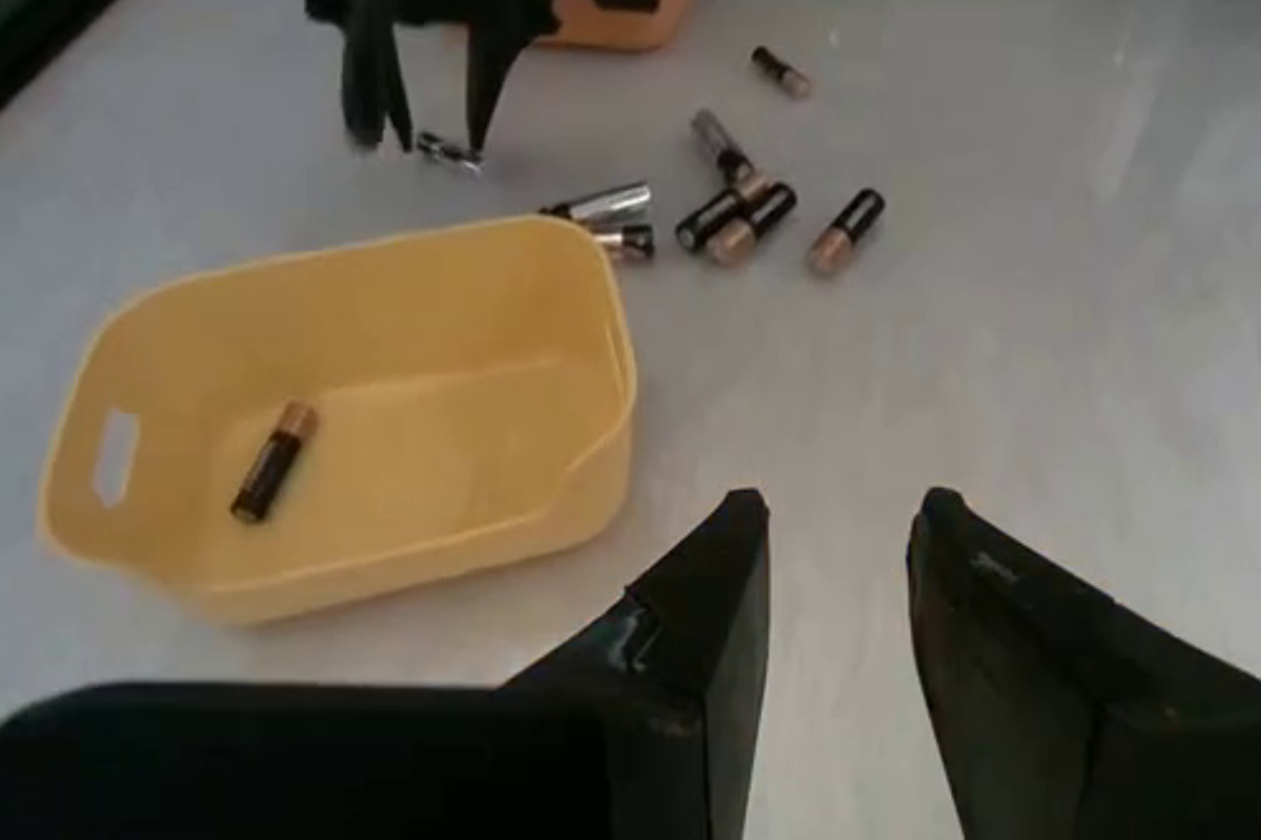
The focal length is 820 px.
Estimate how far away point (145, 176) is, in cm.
39.0
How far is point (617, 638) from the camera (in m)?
0.067
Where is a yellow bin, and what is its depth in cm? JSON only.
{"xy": [351, 409], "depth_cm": 29.0}
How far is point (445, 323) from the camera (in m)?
0.287
